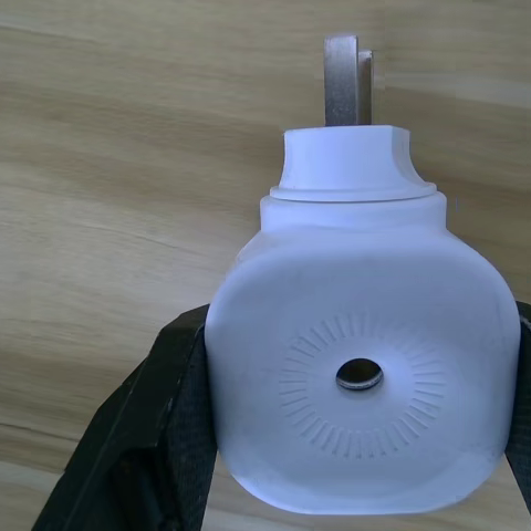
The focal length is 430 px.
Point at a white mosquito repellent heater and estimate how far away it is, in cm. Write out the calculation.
Location: (358, 375)
Endpoints: (228, 275), (499, 275)
Apparent size = 499 − 228 = 271 px
Actual size ≈ 4.7 cm
Distance from the camera = focal length × actual size / apparent size = 430 × 4.7 / 271 = 7.5 cm
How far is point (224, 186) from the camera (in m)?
0.115
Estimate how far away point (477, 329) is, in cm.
7.4
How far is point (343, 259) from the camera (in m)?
0.071
